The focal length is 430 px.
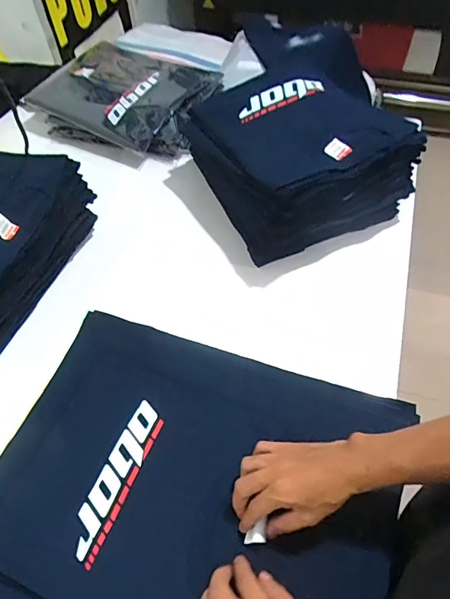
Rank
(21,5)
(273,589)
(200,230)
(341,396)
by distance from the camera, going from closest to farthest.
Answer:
(273,589), (341,396), (200,230), (21,5)

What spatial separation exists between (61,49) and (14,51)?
0.863 feet

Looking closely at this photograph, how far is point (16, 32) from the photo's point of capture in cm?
154.3

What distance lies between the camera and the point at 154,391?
2.045 feet

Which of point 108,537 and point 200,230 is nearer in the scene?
point 108,537

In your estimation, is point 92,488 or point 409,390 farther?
point 409,390

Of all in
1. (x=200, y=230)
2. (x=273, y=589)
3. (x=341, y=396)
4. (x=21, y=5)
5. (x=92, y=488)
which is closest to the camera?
(x=273, y=589)

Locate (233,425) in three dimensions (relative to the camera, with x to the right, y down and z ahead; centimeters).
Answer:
(1.1, 17.4, 59.7)

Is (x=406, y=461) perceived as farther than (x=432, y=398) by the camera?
No

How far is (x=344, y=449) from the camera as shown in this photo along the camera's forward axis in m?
0.485

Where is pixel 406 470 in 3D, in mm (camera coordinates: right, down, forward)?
(189, 177, 448)

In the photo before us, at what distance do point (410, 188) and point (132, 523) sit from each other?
0.686m

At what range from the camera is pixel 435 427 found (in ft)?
1.458

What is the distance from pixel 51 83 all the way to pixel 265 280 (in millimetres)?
659

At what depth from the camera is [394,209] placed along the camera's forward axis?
30.98 inches

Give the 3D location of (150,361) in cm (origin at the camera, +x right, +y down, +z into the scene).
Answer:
(-11.2, 9.3, 64.9)

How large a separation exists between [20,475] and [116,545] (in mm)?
148

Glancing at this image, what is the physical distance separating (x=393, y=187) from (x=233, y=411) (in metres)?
0.472

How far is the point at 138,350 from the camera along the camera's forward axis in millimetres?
659

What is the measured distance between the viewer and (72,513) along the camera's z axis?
1.738ft

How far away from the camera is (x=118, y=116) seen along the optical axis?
3.024 ft

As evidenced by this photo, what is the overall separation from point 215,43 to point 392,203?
89.8cm

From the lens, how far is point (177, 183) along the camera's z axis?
888 millimetres
